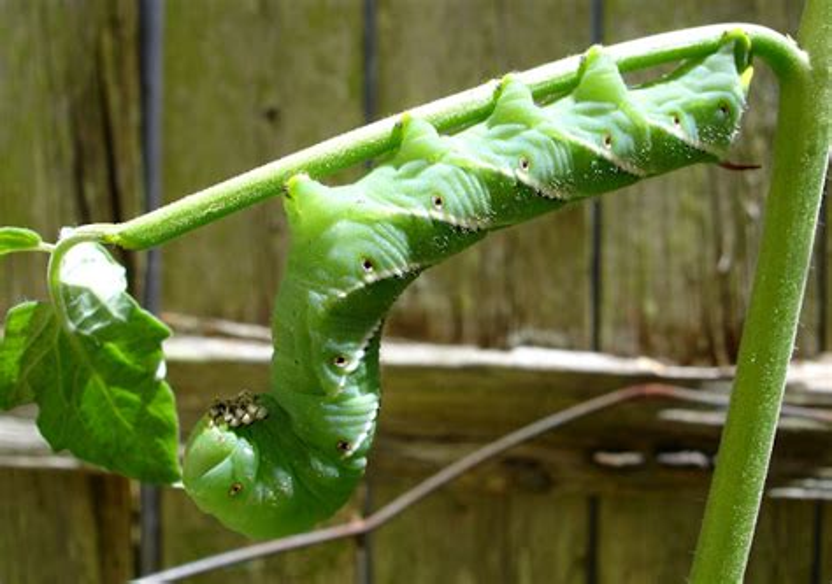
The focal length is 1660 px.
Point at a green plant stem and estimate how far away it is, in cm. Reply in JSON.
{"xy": [434, 114], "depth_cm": 14.5}
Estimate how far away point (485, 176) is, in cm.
17.8
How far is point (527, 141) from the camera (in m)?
0.178
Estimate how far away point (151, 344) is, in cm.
15.8
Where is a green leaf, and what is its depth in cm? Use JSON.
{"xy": [99, 370], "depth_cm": 16.4}
